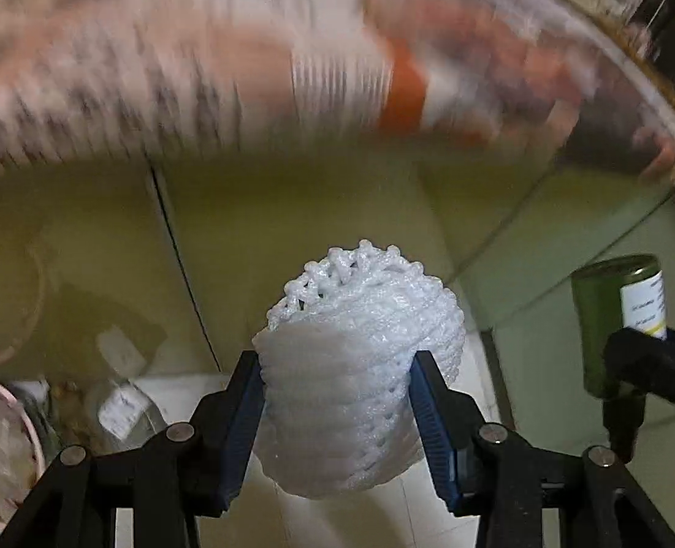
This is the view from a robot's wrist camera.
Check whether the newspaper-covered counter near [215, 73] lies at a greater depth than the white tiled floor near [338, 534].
no
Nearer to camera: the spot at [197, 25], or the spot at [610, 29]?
the spot at [197, 25]
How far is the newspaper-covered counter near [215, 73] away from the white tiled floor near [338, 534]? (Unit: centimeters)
87.3 centimeters
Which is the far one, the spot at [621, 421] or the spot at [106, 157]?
the spot at [106, 157]
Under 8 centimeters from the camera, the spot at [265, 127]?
no
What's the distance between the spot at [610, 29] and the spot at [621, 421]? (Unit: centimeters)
65.0 centimeters
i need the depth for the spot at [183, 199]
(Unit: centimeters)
23.6 centimeters
